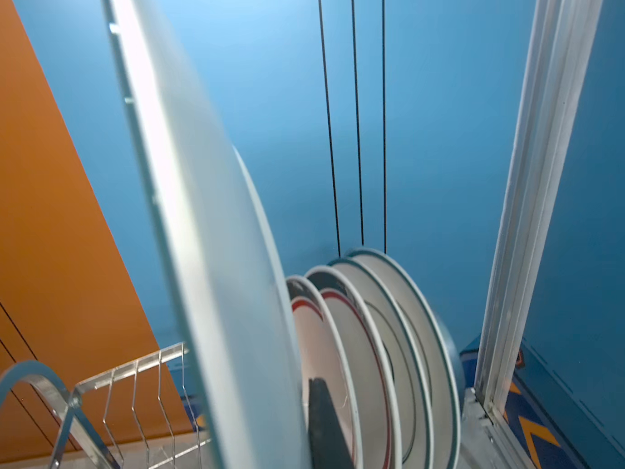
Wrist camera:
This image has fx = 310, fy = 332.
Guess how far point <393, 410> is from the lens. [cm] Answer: 18.3cm from the camera.
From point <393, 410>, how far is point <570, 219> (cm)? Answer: Around 37.6cm.
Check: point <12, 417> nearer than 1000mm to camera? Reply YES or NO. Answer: YES
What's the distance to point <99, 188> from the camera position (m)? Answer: 0.392m.
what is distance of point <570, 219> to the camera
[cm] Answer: Around 40.3cm.
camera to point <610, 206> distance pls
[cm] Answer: It's 35.1cm away.
